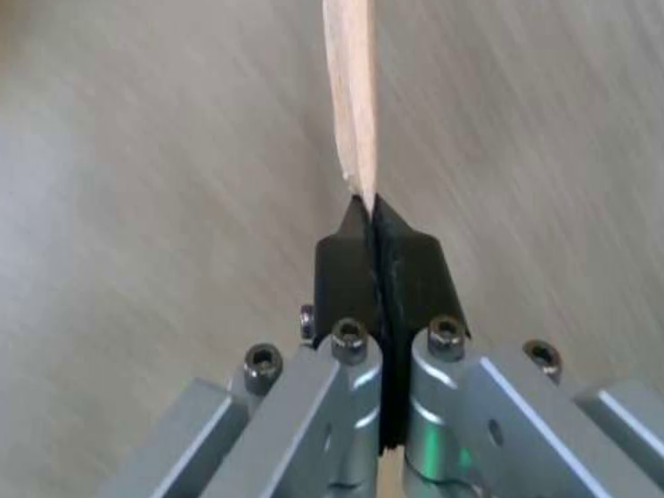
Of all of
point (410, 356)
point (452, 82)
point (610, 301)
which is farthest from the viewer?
point (452, 82)

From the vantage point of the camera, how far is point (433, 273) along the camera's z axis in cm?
11.2

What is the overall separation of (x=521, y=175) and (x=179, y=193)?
0.683ft

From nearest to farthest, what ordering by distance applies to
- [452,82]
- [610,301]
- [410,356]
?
[410,356] < [610,301] < [452,82]

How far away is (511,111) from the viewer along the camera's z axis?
0.211 meters

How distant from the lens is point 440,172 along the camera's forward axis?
21.7 centimetres

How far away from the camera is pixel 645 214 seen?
0.577 ft

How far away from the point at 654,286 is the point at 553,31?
4.14 inches

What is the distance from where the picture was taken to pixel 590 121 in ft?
0.639

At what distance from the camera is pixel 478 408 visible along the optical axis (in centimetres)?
8.3

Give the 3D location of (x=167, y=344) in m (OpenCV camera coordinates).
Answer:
(-0.097, 0.042, 0.255)

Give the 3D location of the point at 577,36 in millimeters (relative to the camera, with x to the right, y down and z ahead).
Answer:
(121, -78, 208)

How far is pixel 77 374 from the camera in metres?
0.276

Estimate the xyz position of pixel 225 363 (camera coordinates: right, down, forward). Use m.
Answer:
(-0.057, 0.046, 0.235)

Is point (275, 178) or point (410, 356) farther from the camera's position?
point (275, 178)

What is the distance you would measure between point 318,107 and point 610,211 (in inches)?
6.22

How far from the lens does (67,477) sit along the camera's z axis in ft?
0.839

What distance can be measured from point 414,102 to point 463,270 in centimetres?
7.8

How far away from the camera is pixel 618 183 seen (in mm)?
183

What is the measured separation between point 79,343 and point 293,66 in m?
0.195

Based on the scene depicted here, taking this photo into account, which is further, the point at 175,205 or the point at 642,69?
the point at 175,205

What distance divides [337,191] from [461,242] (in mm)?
72

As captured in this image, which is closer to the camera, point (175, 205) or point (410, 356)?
point (410, 356)
